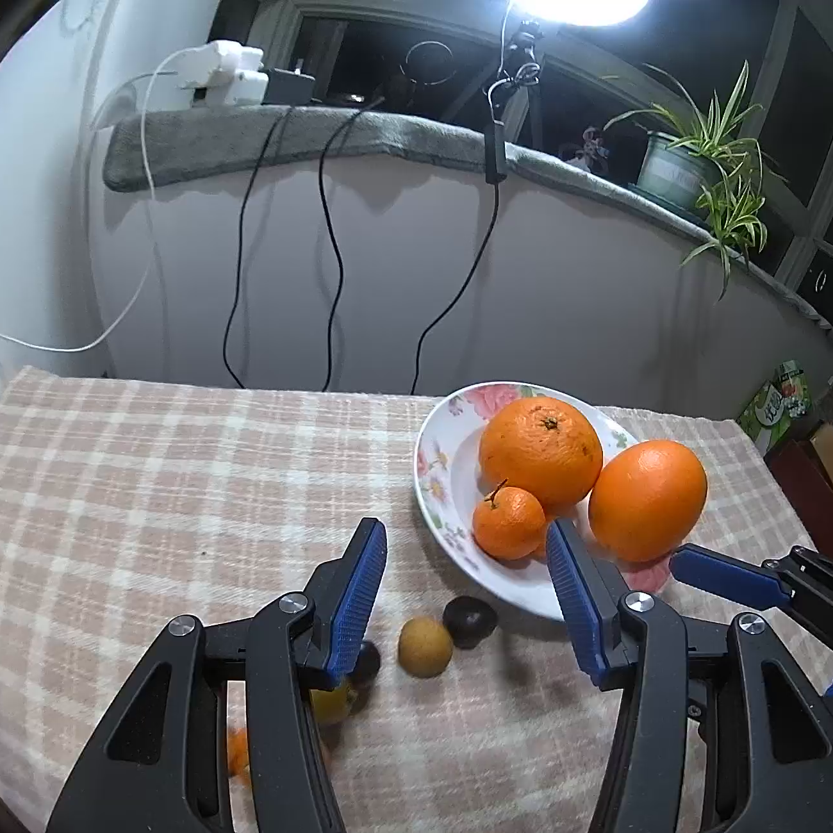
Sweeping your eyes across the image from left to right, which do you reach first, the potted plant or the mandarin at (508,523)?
The mandarin.
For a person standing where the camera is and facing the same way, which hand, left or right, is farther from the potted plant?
Left.
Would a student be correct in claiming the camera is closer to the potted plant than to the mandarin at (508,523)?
No.
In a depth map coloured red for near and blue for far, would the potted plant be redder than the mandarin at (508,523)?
No.
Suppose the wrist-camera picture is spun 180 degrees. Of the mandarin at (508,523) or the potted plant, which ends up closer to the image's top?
The mandarin.
